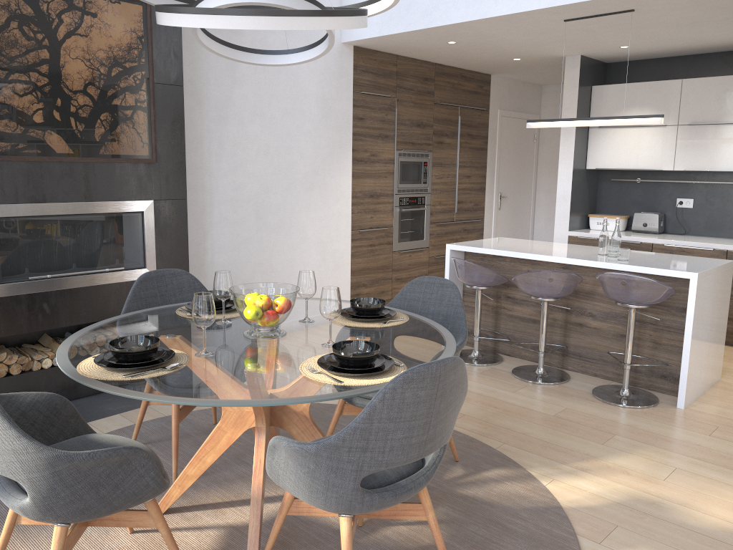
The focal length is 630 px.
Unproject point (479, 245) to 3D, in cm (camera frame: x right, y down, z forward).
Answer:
(88, -23, 495)

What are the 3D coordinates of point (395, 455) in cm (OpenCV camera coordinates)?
(8, 52, 184)

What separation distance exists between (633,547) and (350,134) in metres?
4.20

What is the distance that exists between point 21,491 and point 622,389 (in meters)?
3.45

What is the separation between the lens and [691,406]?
13.0 ft

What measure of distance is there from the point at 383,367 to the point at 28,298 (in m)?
2.51

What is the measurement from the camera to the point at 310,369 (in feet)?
6.89

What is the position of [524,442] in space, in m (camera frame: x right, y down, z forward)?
(0.84, 0.89, 3.40)

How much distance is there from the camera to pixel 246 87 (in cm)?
489

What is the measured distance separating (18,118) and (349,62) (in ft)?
9.77

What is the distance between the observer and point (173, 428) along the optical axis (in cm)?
290

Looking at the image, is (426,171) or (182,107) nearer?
(182,107)

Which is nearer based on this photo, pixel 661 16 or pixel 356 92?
pixel 661 16

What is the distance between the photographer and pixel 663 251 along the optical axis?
5.61 metres

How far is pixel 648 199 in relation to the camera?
622 centimetres

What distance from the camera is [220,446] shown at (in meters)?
2.57

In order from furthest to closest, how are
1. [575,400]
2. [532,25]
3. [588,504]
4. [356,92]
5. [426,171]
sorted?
[426,171] → [356,92] → [532,25] → [575,400] → [588,504]

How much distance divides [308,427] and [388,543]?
0.54 m

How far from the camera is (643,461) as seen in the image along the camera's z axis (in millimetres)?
3193

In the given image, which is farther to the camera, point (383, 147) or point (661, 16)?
point (383, 147)

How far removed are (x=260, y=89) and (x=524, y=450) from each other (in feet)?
11.0

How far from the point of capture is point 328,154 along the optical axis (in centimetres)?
559

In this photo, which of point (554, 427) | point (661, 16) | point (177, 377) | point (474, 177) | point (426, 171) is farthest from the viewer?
point (474, 177)
